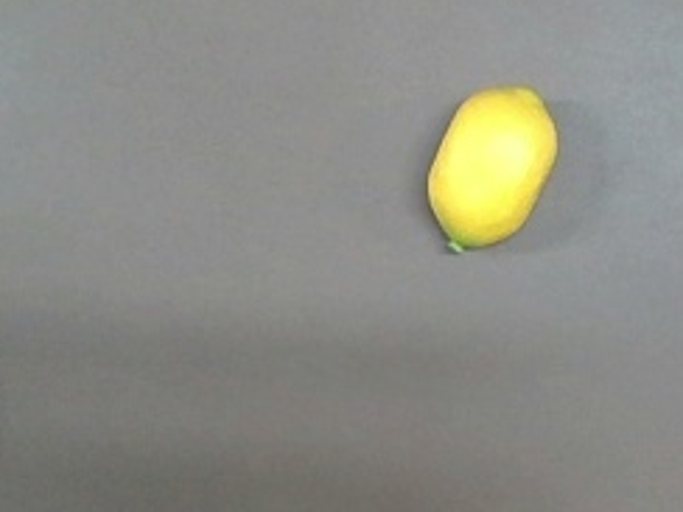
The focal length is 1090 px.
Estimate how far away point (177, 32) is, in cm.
60.4
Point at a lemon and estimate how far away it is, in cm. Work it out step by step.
Position in the image: (499, 146)
Opposite edges: (455, 250), (525, 88)
Span in pixels = √((525 - 455)² + (250 - 88)²) = 176 px
Real span ≈ 9.2 cm
Distance from the camera = focal length · real span / span in pixels = 1090 · 9.2 / 176 = 57.0 cm
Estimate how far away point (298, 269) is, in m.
0.617
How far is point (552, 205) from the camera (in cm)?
60.4
